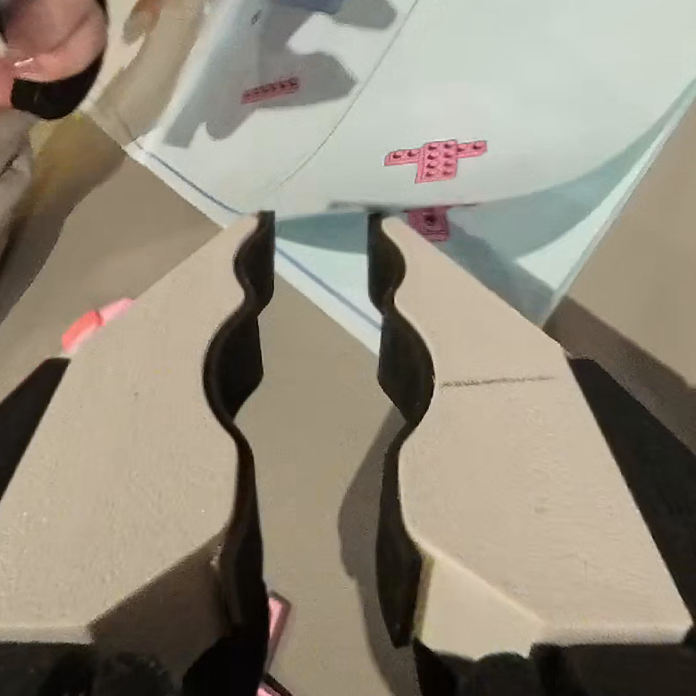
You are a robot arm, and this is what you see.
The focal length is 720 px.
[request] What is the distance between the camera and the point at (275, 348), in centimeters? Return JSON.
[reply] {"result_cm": 20.4}
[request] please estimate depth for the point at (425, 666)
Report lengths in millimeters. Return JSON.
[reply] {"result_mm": 145}
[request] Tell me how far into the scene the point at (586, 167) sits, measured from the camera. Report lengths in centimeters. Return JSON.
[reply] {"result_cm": 15.4}
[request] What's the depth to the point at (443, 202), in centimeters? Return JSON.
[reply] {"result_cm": 17.7}
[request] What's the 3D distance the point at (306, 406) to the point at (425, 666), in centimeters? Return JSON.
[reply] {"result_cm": 6.9}
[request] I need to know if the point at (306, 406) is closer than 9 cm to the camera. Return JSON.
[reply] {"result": false}
